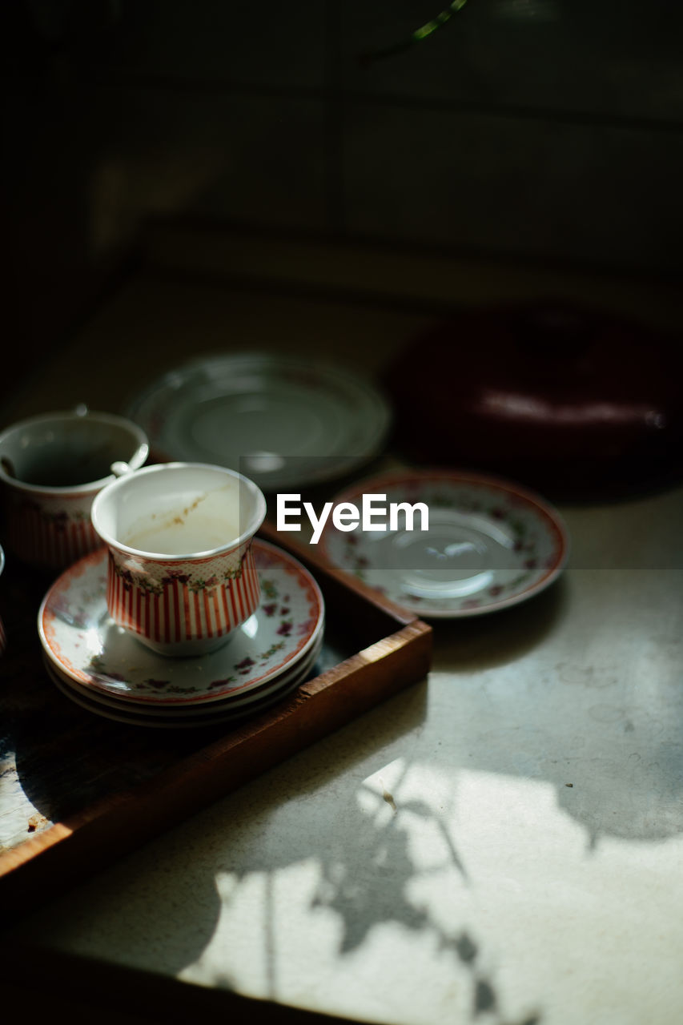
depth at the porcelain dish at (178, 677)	66.4 cm
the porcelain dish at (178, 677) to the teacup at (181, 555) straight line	5.2 cm
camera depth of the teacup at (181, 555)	66.4 cm
